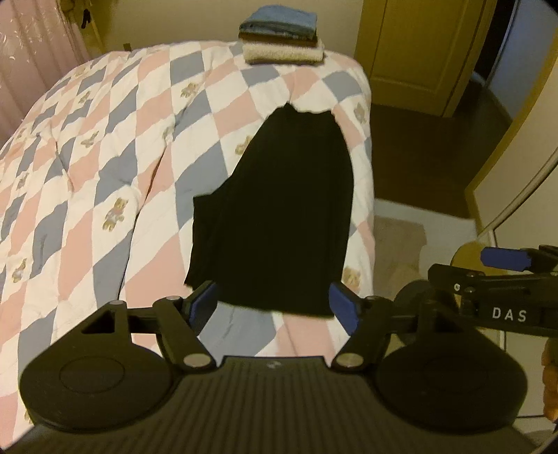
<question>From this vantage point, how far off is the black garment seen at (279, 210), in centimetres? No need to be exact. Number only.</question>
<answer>44</answer>
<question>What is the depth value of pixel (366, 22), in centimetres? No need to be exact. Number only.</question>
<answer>110</answer>
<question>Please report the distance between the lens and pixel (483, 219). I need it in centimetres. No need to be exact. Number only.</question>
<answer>105</answer>
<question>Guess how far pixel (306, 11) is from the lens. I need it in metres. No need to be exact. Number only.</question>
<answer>1.29</answer>
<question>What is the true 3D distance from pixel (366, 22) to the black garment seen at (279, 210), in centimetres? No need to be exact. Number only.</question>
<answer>140</answer>
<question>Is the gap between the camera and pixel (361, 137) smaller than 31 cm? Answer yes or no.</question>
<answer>no</answer>
